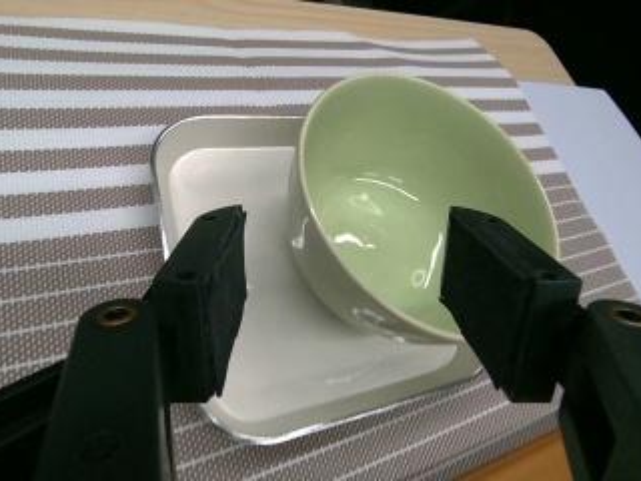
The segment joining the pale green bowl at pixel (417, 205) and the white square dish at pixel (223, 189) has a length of 102 millimetres.
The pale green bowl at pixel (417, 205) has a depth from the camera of 234 millimetres.
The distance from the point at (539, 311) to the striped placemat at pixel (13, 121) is 222 millimetres.
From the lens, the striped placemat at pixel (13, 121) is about 193 millimetres away.
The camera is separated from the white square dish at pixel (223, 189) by 214 millimetres.
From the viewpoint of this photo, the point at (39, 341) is 158 millimetres away.
